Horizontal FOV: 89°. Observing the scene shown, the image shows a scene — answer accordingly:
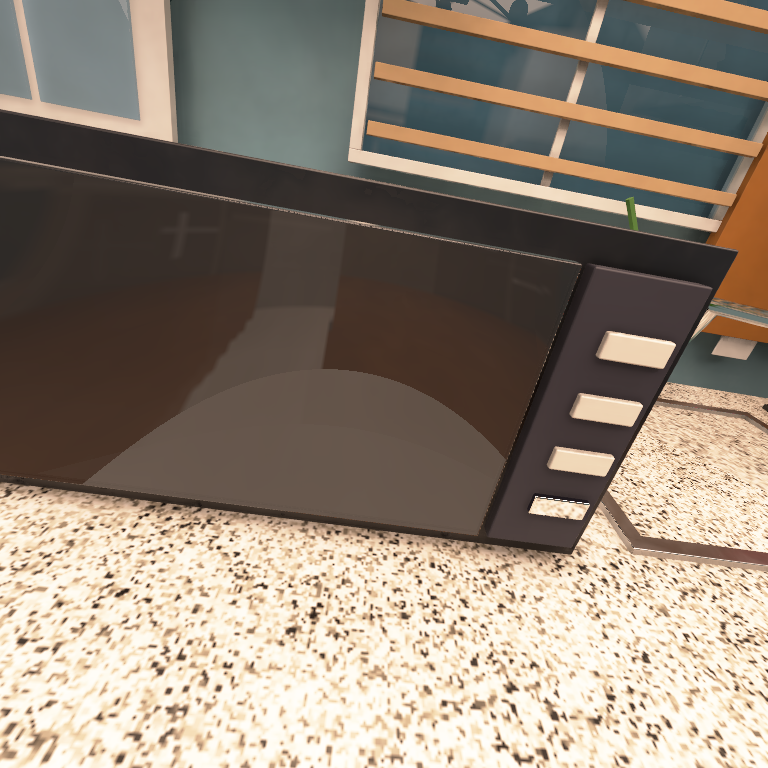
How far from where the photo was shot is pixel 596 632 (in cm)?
39.1

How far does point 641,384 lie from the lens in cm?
35.1

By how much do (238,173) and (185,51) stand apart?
42.43 inches

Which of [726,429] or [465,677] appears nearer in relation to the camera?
[465,677]

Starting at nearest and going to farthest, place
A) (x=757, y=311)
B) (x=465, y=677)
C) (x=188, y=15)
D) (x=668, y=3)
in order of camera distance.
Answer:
1. (x=465, y=677)
2. (x=757, y=311)
3. (x=668, y=3)
4. (x=188, y=15)

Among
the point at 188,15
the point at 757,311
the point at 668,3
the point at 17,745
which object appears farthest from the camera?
the point at 188,15

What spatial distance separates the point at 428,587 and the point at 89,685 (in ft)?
0.942

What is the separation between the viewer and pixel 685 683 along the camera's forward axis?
1.184 feet

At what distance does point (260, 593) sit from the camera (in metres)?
0.369

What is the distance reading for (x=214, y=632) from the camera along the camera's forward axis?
0.332m

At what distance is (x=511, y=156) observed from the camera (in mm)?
990

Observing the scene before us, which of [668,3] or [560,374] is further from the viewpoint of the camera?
[668,3]

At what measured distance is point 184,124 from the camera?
1.079 meters

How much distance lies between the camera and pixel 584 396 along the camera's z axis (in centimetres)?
35.1

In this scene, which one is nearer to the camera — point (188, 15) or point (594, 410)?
point (594, 410)

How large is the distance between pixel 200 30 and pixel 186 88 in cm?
13.4

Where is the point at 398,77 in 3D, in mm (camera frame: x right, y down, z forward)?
(34, -720, 919)

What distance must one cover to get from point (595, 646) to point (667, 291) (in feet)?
1.099

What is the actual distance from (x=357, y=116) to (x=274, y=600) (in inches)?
41.55

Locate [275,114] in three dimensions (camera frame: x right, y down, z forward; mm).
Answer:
(-296, -736, 1068)

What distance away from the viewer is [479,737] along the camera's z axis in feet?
0.977

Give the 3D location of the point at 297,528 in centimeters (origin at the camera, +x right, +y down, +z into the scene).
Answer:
(-9.8, 16.4, 44.3)

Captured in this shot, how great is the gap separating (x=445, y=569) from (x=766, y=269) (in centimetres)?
133.3
